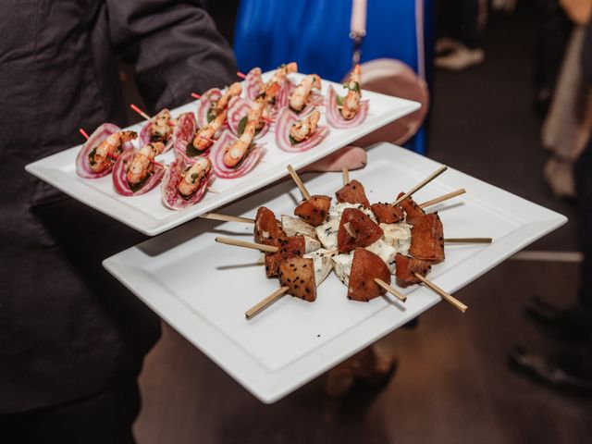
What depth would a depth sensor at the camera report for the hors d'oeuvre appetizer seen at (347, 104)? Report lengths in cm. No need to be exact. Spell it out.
eighty-five centimetres
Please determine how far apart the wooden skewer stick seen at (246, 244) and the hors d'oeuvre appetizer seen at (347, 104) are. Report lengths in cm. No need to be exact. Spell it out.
nineteen centimetres
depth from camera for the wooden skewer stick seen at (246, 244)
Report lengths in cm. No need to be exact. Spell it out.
seventy-four centimetres
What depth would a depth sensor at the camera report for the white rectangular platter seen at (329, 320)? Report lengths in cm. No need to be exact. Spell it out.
sixty-eight centimetres
